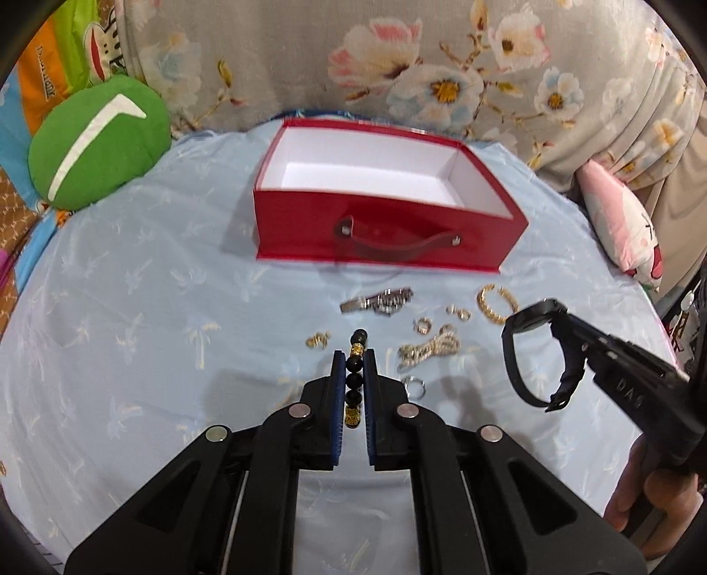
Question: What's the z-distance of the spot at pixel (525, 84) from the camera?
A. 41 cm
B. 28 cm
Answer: A. 41 cm

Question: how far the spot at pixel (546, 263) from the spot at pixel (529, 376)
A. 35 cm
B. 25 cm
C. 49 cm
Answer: B. 25 cm

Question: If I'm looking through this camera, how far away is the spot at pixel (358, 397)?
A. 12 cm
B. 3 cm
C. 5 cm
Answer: A. 12 cm

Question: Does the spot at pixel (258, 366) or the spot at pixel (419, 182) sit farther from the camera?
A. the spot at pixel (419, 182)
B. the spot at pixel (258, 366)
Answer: A. the spot at pixel (419, 182)

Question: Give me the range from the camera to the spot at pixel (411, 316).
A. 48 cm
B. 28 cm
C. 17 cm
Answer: B. 28 cm

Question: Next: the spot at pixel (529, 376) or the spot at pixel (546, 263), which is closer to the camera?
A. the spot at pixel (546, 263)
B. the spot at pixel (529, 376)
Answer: B. the spot at pixel (529, 376)

